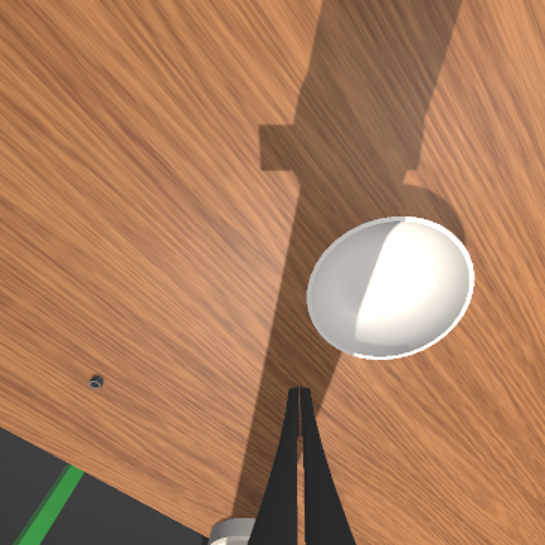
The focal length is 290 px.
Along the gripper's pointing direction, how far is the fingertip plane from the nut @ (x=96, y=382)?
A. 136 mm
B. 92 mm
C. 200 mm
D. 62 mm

B.

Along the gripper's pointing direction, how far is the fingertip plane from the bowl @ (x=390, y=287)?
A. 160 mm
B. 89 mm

B.

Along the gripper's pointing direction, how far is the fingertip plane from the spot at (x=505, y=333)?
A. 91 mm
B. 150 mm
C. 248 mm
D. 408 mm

A.

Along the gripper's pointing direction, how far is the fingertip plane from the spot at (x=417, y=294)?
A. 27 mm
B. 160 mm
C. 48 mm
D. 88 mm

D.

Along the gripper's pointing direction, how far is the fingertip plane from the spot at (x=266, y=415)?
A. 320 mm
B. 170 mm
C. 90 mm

C.

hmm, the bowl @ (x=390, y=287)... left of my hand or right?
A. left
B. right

B.

